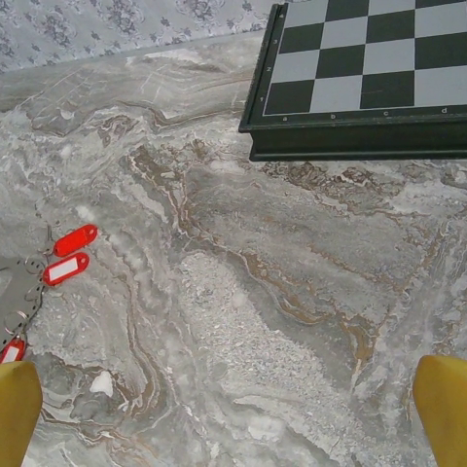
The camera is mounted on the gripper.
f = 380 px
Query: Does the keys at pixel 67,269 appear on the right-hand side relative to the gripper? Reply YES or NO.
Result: NO
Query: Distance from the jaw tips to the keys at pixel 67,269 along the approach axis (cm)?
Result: It's 24.9 cm.
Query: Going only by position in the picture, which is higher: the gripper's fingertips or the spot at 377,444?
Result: The gripper's fingertips are higher in the picture.
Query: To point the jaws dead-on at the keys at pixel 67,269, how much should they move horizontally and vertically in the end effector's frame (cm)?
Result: Go 15.1 cm to the left and 11.6 cm down.
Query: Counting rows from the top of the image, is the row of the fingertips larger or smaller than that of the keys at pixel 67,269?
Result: The row number is larger for the fingertips.
